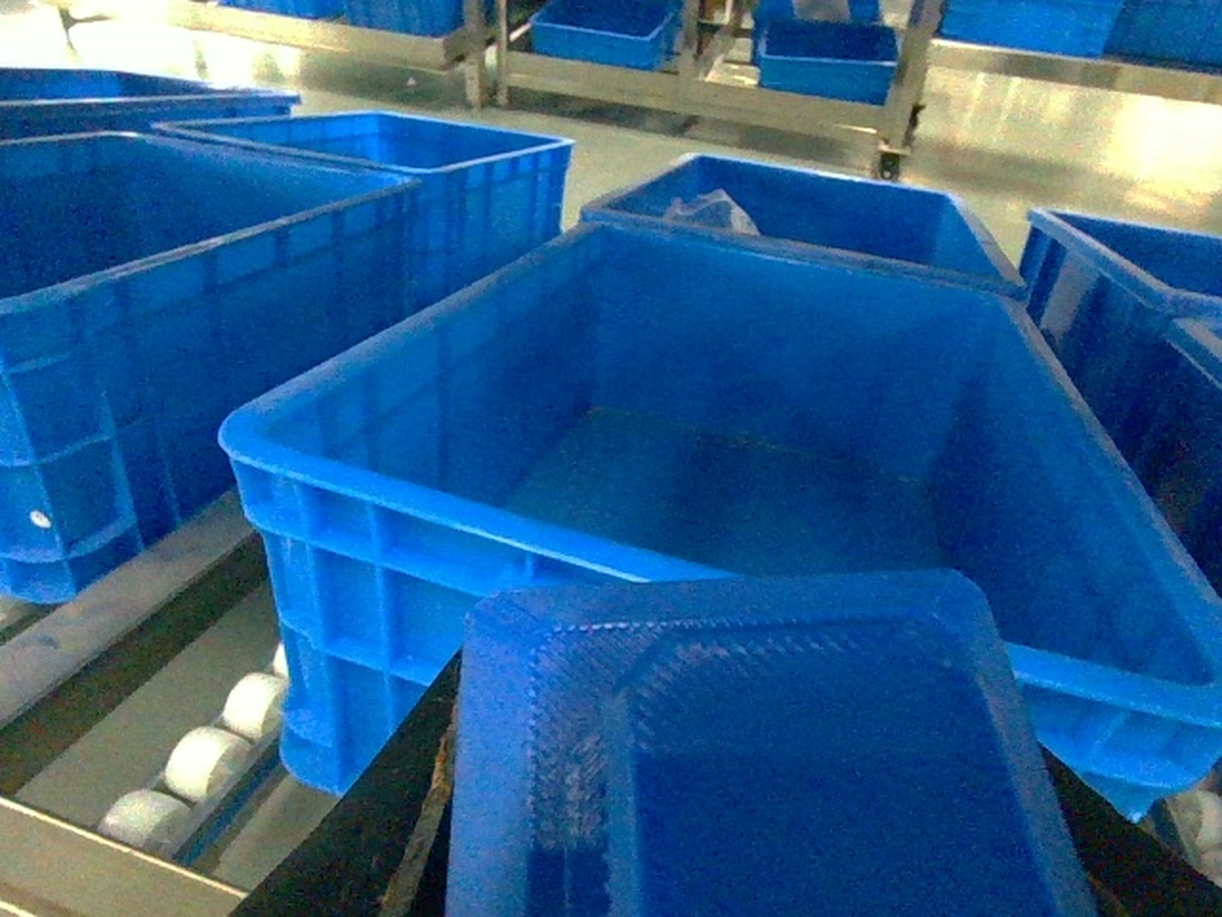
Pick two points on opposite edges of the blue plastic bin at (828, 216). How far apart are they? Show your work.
True size ≈ 33.6 cm
Edge pixels: (640, 183), (999, 247)
Size in pixels = sqrt((999 - 640)^2 + (247 - 183)^2) = 365 px
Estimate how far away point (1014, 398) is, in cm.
44.3
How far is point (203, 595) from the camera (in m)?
0.41
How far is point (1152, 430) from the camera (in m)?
0.54
